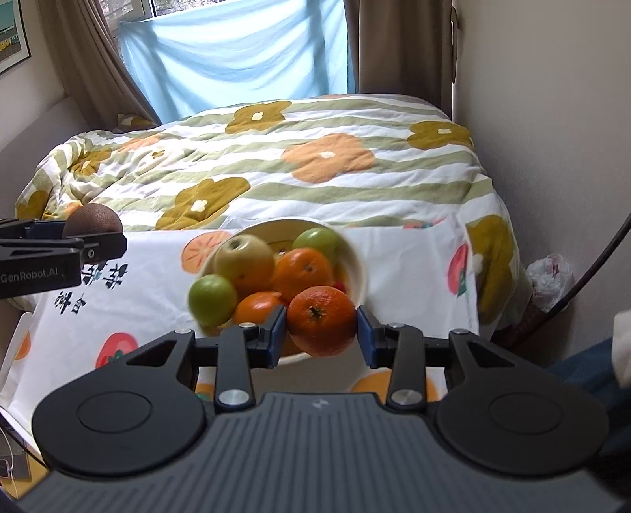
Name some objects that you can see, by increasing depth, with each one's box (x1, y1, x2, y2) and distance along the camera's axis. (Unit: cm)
- green apple: [188, 274, 238, 328]; 27.0 cm
- green apple: [214, 234, 275, 296]; 30.7 cm
- green apple: [293, 227, 340, 264]; 32.8 cm
- fruit bowl: [197, 217, 367, 365]; 38.8 cm
- white plastic bag: [527, 254, 573, 312]; 58.5 cm
- floral striped bedspread: [16, 94, 525, 325]; 84.7 cm
- brown curtain: [345, 0, 457, 116]; 112.1 cm
- light blue cloth: [118, 0, 355, 123]; 130.4 cm

